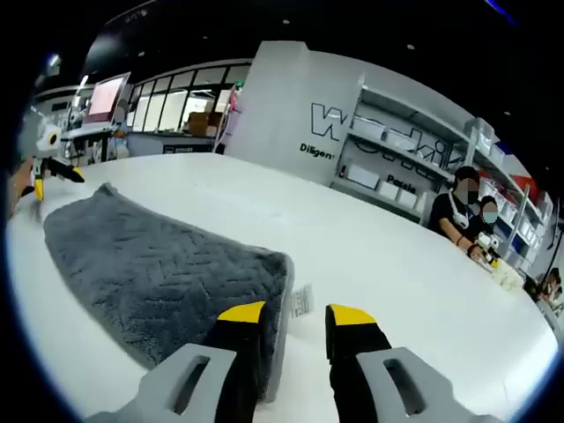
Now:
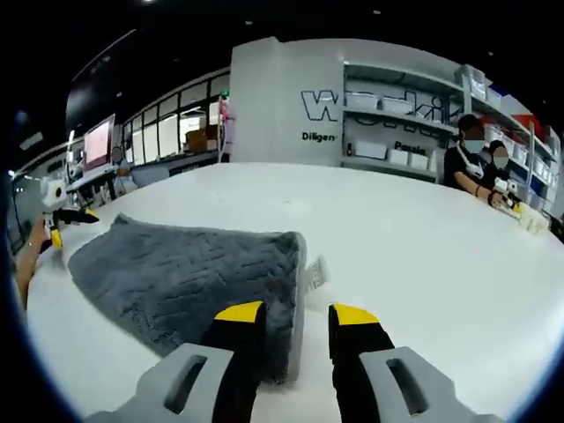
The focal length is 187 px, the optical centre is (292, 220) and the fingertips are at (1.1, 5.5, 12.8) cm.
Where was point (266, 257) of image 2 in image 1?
[252, 275]
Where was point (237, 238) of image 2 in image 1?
[224, 246]
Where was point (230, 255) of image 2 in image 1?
[216, 263]
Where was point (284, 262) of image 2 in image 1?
[269, 283]
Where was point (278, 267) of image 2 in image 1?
[262, 287]
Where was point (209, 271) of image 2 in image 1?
[192, 278]
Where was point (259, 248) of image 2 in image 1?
[246, 262]
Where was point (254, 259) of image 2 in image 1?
[240, 274]
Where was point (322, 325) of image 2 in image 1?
[301, 353]
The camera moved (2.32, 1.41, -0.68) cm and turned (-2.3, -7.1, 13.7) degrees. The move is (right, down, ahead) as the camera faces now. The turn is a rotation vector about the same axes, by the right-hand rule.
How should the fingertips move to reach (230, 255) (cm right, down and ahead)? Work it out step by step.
Same point in image 1: (216, 263)
Lens distortion: small
Corrected for the turn = (216, 263) rotated by (2.3, 7.1, -13.7) degrees = (253, 267)
Disparity in x = 253 - 230 = 23 px
Pixels from centre = 253 - 292 = -39 px
Depth = (focal length * move right - pixels from centre * move ahead) / disparity = (187 * 2.32 - (-39) * (-0.68)) / 23 = (433.84 - 26.52) / 23 = 407.32 / 23 = 17.7 cm
Right of the camera ≈ -6.2 cm
Down from the camera ≈ 3.5 cm
From the fingertips = (right, down, depth) - fingertips = (-6.2, 3.5, 17.7) - (1.1, 5.5, 12.8) = (-7.3, -2.0, 4.9) cm
Would closing now pinch that exact spot? no
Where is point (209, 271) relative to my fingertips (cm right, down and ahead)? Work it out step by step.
Same point in image 1: (192, 278)
Lens distortion: large, but it mostly cancels out here
Corrected for the turn = (192, 278) rotated by (2.3, 7.1, -13.7) degrees = (235, 285)
Disparity in x = 235 - 209 = 26 px
Pixels from centre = 235 - 292 = -57 px
Depth = (focal length * move right - pixels from centre * move ahead) / disparity = (187 * 2.32 - (-57) * (-0.68)) / 26 = (433.84 - 38.76) / 26 = 395.08 / 26 = 15.2 cm
Right of the camera ≈ -7.5 cm
Down from the camera ≈ 4.7 cm
From the fingertips = (right, down, depth) - fingertips = (-7.5, 4.7, 15.2) - (1.1, 5.5, 12.8) = (-8.6, -0.8, 2.4) cm
Would closing now pinch that exact spot? no
